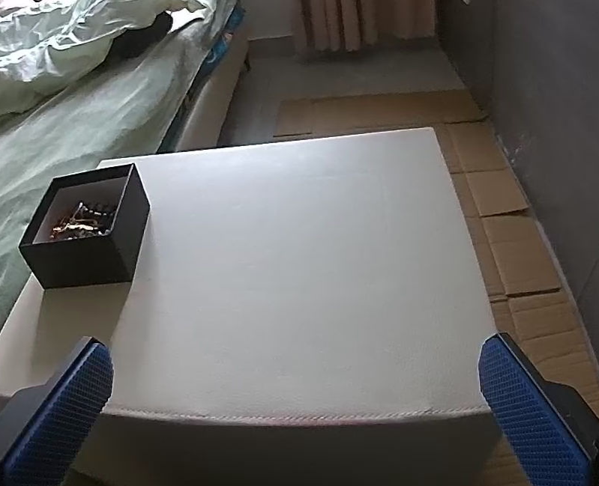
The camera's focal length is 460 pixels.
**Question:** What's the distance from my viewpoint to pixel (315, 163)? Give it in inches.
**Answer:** 20.3 inches

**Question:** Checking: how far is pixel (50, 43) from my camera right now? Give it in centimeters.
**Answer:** 86.5 centimeters

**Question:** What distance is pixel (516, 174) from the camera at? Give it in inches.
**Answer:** 44.8 inches

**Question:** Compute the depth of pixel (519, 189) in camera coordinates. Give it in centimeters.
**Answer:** 108.8 centimeters

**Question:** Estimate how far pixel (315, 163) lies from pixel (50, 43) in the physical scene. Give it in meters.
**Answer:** 0.769 meters

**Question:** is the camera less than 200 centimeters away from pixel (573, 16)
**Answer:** Yes

